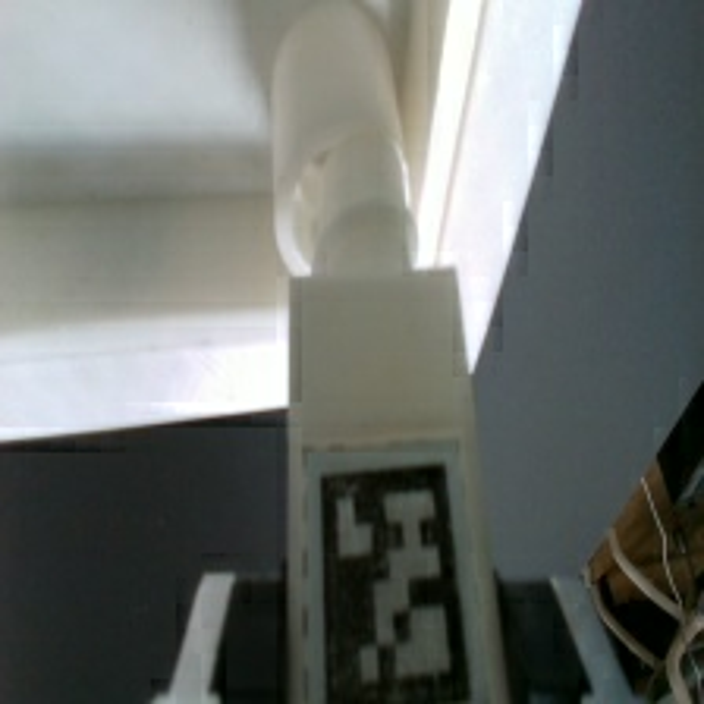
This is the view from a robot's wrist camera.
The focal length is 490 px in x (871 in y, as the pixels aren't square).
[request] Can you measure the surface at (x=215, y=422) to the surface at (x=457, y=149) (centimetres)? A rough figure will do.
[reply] The distance is about 13 cm.
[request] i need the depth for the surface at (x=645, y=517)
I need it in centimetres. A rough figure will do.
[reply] Somewhere near 207 cm.
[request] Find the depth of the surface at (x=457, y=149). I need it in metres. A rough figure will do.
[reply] 0.12 m or so.
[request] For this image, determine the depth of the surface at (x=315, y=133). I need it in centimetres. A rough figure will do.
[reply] It's 11 cm away.
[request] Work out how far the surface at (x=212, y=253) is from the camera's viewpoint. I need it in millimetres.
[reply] I'd say 139 mm.
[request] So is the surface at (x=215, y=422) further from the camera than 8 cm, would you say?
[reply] yes
